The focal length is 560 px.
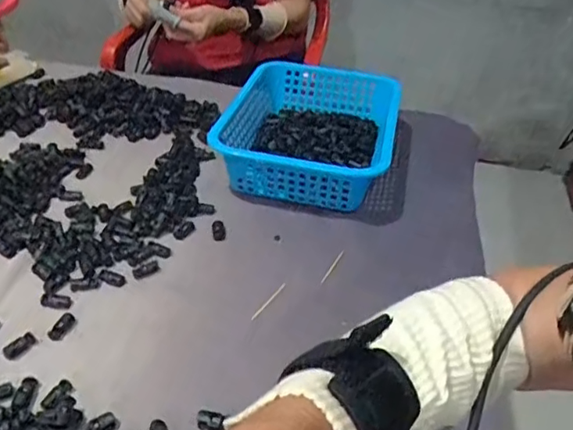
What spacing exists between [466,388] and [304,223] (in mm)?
434

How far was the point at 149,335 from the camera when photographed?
1.739 ft

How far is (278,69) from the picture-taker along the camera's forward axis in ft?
2.866

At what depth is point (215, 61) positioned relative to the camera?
1109mm

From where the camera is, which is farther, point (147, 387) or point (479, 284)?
point (147, 387)

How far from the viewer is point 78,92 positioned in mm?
887

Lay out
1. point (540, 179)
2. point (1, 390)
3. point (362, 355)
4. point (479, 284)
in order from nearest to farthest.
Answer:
1. point (362, 355)
2. point (479, 284)
3. point (1, 390)
4. point (540, 179)

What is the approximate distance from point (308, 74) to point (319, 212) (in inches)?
11.24

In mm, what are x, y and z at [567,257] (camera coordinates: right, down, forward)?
(1230, 186, 2456)

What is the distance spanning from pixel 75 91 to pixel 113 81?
6.2 cm

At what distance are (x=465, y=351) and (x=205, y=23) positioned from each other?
840 mm

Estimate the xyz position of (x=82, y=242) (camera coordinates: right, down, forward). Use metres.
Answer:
(-0.224, 0.030, 0.617)

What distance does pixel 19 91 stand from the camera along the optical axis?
0.894 m

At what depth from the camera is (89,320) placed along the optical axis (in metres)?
0.534

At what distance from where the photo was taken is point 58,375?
47.5 cm

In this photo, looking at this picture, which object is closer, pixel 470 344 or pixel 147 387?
pixel 470 344

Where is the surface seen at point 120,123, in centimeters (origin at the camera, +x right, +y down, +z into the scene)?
(-24.5, -13.4, 82.9)

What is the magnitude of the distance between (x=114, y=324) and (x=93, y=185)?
24.1 centimetres

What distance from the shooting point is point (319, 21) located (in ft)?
4.021

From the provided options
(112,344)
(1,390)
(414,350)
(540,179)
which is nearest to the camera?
(414,350)

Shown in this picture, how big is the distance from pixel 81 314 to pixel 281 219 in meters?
0.258

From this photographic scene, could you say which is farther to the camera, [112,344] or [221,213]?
[221,213]

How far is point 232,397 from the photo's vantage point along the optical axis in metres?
0.482
